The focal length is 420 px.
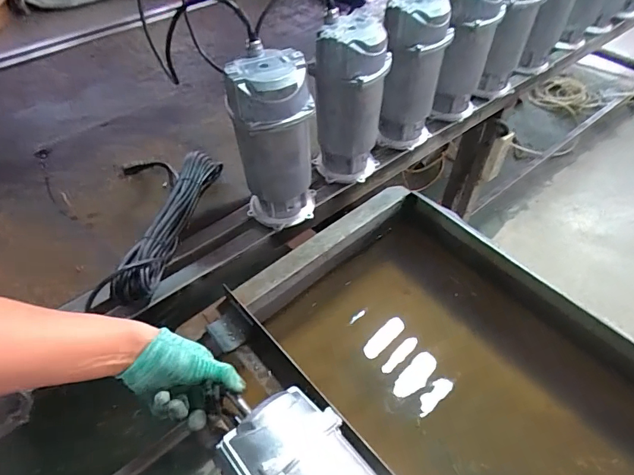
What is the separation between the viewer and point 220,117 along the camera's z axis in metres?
1.04

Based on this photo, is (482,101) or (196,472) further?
(196,472)

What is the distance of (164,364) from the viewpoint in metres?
0.49

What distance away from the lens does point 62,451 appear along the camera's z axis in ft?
4.40

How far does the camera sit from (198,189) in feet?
2.80

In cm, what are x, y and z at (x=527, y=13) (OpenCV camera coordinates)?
(47.0, -50.1, 94.7)

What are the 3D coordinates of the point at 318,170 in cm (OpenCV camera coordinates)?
(0.4, -15.0, 94.1)

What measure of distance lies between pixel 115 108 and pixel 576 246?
6.112 ft

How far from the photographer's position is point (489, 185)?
1814 mm

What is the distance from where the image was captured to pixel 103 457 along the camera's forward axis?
1338mm

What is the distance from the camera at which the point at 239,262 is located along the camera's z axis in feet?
2.56

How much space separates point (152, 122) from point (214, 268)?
516mm

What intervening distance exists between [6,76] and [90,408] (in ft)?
3.41

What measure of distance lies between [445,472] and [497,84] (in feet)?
2.98

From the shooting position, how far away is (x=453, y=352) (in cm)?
84.2

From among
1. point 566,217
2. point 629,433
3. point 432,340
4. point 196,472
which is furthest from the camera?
point 566,217

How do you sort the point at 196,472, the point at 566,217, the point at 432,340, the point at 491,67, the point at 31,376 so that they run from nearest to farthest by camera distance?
the point at 31,376, the point at 432,340, the point at 491,67, the point at 196,472, the point at 566,217

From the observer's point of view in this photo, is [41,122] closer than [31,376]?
No

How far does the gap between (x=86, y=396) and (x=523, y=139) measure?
98.98 inches

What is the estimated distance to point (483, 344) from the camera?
2.695ft

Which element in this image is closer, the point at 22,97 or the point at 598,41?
the point at 22,97

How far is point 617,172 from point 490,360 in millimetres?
1727

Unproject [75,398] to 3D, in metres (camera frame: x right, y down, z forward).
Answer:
(-0.798, 0.530, 1.399)
